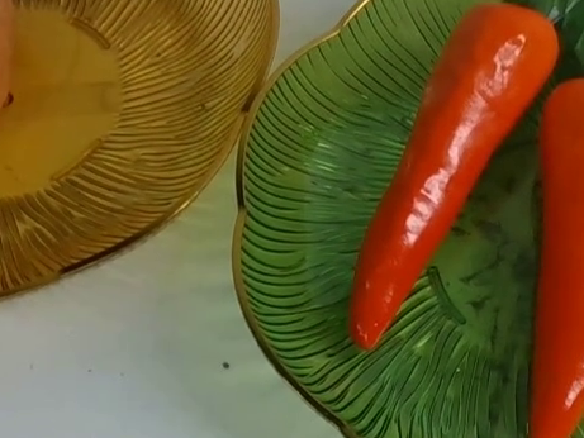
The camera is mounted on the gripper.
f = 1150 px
Query: Order the spot at pixel (20, 4) and the spot at pixel (169, 400) by distance to the camera: which is closest?
Result: spot at pixel (169, 400)
Query: Order the spot at pixel (558, 318) and the spot at pixel (171, 139) by distance to the camera: which is closest?
Result: spot at pixel (558, 318)
Query: Please tell me the depth of the spot at pixel (351, 19) as seen from the camera. (in centimeters) Round it. Digits only.
Result: 48
